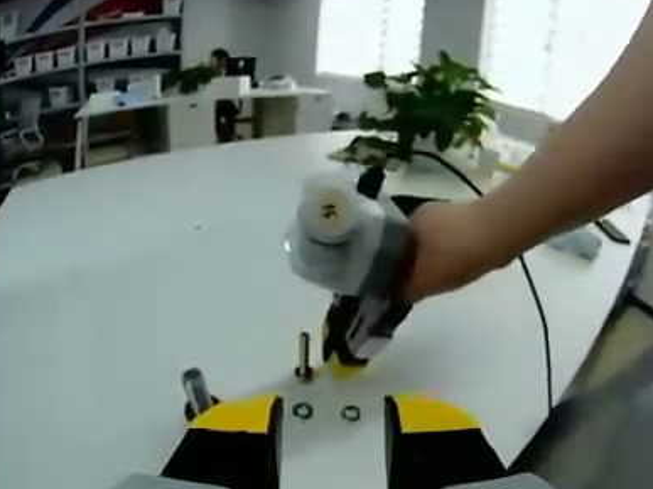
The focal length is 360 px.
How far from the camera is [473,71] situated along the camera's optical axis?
33.12 inches

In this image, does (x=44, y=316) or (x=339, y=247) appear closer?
(x=339, y=247)

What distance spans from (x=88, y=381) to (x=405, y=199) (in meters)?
0.360

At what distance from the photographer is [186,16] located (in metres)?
4.237

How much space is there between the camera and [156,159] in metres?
0.991

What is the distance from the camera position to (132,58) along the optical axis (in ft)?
13.164

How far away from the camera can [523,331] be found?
1.341 ft

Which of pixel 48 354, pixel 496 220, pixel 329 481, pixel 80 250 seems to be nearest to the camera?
pixel 496 220

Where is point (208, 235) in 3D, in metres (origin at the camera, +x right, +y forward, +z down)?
(-0.202, 0.590, -0.016)

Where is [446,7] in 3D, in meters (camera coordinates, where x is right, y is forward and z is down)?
(0.981, 2.345, -1.942)

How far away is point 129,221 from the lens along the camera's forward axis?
0.617m

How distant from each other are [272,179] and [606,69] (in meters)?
2.234

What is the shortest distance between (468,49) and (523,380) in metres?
2.726

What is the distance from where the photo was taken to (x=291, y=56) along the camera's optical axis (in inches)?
182.13

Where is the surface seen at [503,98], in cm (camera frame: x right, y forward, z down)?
(131.3, 226.0, -107.8)

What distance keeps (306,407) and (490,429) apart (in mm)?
179

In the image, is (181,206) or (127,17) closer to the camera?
(181,206)

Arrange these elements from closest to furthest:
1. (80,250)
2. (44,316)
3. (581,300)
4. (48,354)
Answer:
(48,354), (44,316), (581,300), (80,250)

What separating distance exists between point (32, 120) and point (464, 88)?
15.135 feet

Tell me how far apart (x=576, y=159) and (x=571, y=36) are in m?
2.478

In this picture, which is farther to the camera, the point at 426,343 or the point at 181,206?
the point at 181,206

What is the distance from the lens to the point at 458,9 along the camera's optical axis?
89.06 inches

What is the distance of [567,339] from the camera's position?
0.387 metres
